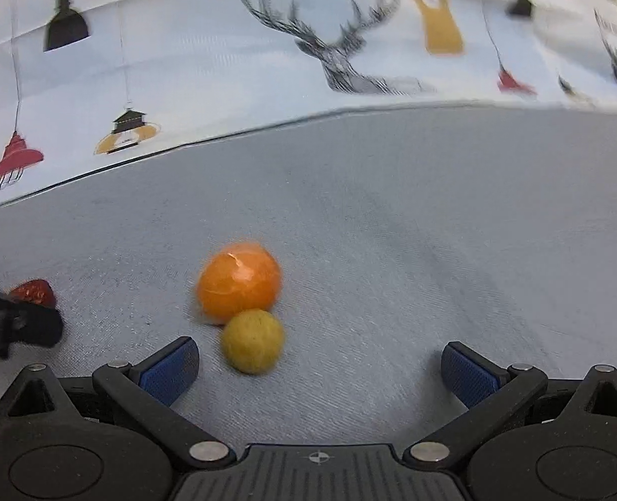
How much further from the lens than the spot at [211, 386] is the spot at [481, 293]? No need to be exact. 3 centimeters
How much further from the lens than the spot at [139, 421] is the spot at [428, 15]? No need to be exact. 33 centimeters
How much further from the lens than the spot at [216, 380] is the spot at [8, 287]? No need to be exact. 4 centimeters
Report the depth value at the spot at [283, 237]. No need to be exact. 20 centimeters
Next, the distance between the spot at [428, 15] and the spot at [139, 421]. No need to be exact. 51 centimeters
